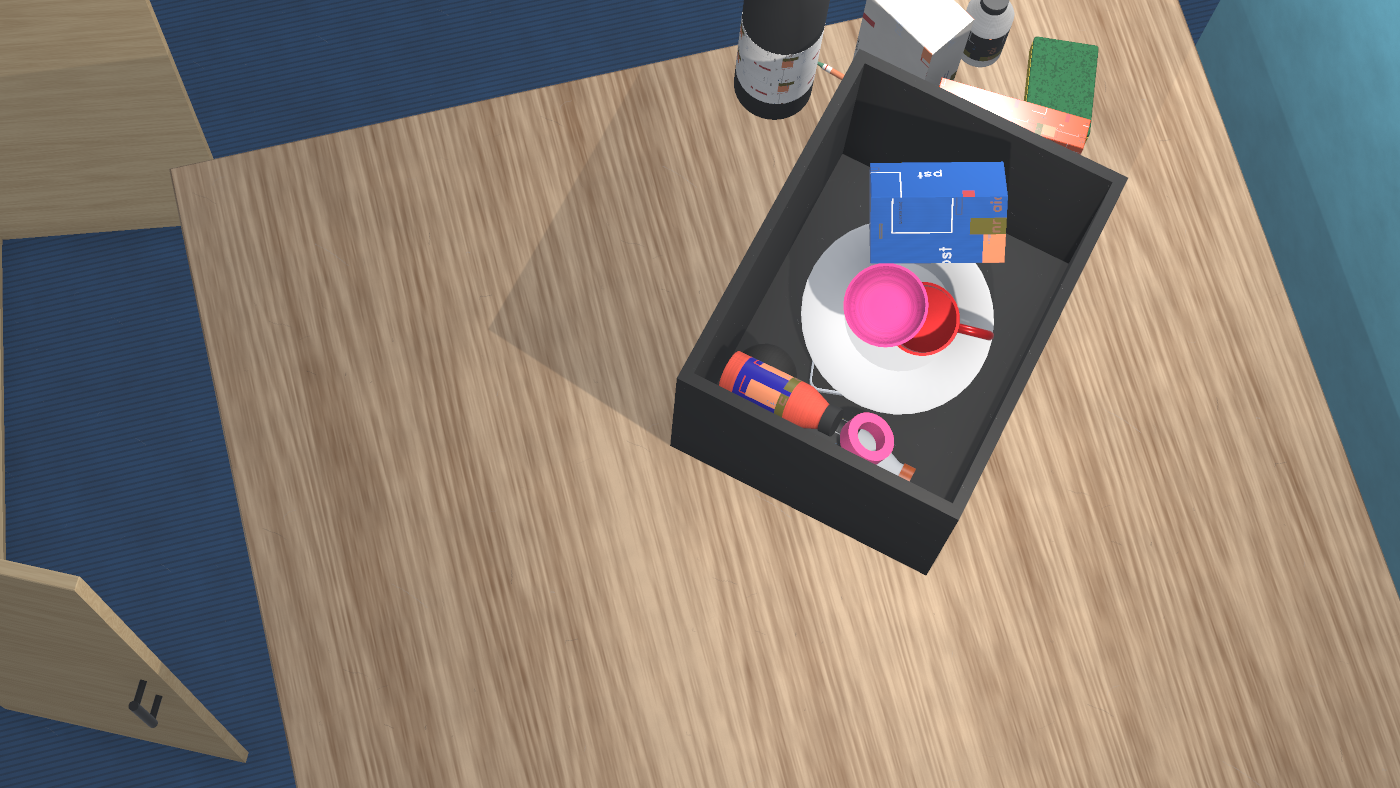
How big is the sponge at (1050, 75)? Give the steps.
Physical size ≈ 7.4 cm
Edges: (1027, 73), (1094, 81)
Size in pixels = √((1094 − 1027)² + (81 − 73)²) = 67 px
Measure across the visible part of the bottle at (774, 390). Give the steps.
Physical size ≈ 12.6 cm
Edges: (726, 366), (839, 423)
Size in pixels = √((839 − 726)² + (423 − 366)²) = 127 px
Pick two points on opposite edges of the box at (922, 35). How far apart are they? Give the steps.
Physical size ≈ 11.2 cm
Edges: (863, 16), (963, 49)
Size in pixels = √((963 − 863)² + (49 − 16)²) = 105 px
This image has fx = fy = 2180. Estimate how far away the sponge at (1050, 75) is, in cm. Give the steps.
Depth = focal length × physical size / size in pixels = 2180 × 7.4 / 67 = 240.8 cm
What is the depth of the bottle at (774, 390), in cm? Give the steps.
Depth = focal length × physical size / size in pixels = 2180 × 12.6 / 127 = 216.3 cm
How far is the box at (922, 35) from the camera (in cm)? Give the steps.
Depth = focal length × physical size / size in pixels = 2180 × 11.2 / 105 = 232.5 cm
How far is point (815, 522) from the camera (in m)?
2.275
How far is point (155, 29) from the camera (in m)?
2.551
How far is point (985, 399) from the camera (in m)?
2.323
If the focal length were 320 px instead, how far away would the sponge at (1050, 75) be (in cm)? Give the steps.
Depth = focal length × physical size / size in pixels = 320 × 7.4 / 67 = 35.3 cm
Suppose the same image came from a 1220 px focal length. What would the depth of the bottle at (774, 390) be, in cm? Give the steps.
Depth = focal length × physical size / size in pixels = 1220 × 12.6 / 127 = 121.0 cm
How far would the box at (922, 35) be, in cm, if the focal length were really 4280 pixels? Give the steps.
Depth = focal length × physical size / size in pixels = 4280 × 11.2 / 105 = 456.5 cm
